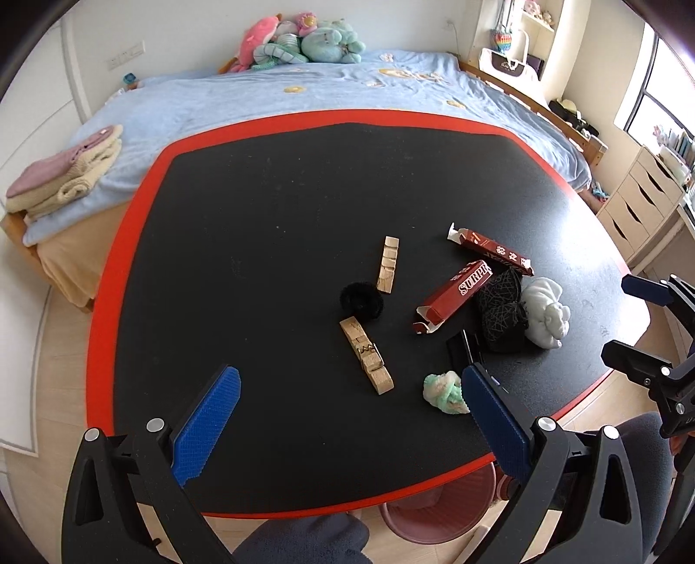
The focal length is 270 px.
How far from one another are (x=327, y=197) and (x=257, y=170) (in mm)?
105

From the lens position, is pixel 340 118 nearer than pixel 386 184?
No

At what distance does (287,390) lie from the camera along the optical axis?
6.53 inches

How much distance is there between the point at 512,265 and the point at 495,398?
0.19m

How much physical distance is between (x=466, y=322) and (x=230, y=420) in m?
0.19

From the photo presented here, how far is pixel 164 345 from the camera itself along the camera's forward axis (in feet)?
0.56

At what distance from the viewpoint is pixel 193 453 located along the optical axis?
6.3 cm

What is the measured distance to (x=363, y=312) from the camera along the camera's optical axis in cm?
18.9

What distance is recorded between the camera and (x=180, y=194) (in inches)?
10.28

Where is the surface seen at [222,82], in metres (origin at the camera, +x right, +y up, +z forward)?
(-0.521, 0.858, 0.732)

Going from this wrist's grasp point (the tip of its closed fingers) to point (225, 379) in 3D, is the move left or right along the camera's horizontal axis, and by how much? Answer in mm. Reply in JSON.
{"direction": "left", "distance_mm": 50}

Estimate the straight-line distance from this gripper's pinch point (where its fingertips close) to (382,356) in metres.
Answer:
0.06

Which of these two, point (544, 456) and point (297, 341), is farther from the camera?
point (297, 341)

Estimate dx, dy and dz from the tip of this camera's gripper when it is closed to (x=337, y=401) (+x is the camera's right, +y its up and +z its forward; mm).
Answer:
(-9, -36, 34)

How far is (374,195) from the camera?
268mm

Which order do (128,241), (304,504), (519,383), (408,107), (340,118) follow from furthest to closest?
(408,107)
(340,118)
(128,241)
(519,383)
(304,504)

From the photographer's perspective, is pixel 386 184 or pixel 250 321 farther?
pixel 386 184

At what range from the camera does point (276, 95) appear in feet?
1.97

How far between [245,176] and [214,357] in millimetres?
215

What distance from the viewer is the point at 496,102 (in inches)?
31.20

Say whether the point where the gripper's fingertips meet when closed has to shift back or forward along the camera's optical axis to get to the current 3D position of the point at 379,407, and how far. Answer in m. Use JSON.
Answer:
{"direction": "forward", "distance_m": 0.033}

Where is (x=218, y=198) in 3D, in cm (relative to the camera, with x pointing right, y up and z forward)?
(-14.7, 10.6, 25.7)

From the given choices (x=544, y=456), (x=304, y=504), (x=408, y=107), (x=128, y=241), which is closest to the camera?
(x=544, y=456)

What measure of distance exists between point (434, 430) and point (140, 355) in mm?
232

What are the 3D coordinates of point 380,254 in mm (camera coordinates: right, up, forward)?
(26, 34, 228)

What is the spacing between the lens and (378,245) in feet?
0.76

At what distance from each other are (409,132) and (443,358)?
350mm
